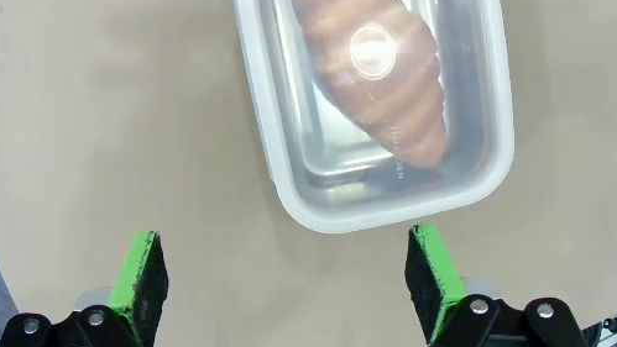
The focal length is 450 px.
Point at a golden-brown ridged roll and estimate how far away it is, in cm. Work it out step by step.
Pixel: (374, 50)
Endpoints: (323, 82), (430, 32)
Apparent size = sqrt((430 - 323)**2 + (82 - 32)**2) = 118 px
Actual size ~ 7.1 cm
Depth = focal length * actual size / apparent size = 450 * 7.1 / 118 = 27.1 cm
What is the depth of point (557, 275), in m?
0.328
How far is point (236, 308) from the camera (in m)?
0.316
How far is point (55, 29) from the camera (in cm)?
27.0
